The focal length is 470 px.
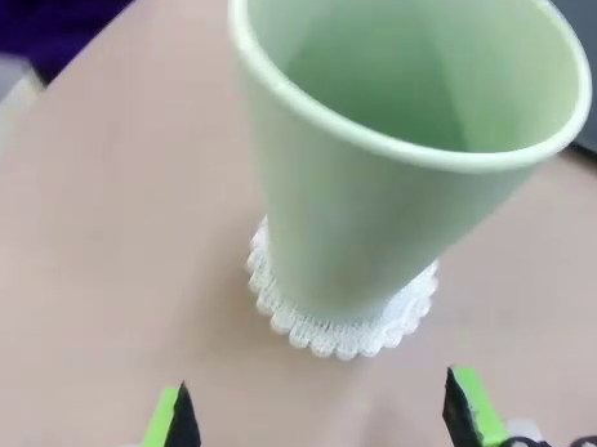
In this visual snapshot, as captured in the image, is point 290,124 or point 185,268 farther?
point 185,268

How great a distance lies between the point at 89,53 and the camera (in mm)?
297

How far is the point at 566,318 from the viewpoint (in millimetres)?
233

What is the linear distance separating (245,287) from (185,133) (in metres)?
0.10

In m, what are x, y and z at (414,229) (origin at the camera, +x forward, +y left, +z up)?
(0.106, -0.027, -0.001)

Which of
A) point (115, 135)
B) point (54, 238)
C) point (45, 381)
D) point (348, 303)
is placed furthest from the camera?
point (115, 135)

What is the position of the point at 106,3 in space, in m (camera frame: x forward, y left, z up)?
(0.458, 0.218, 0.248)

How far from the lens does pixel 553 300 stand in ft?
0.78

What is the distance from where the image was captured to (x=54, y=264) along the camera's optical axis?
223mm

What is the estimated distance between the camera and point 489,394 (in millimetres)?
211

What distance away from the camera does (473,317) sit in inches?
9.05

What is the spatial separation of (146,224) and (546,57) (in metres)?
0.20

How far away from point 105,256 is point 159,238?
30 mm

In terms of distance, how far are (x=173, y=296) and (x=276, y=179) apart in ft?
0.42

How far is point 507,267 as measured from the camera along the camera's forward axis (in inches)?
9.65

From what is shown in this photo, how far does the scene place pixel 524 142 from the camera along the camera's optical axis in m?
0.12

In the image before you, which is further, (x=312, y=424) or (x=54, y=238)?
(x=54, y=238)

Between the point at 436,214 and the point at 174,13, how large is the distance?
29.9 cm

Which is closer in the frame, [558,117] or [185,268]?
[558,117]

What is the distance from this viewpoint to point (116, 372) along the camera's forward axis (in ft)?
0.66

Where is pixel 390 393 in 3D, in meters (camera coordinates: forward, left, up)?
(0.209, -0.043, -0.081)

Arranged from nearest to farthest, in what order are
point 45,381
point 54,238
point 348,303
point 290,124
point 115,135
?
point 290,124 < point 348,303 < point 45,381 < point 54,238 < point 115,135

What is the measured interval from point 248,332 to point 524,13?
0.578ft
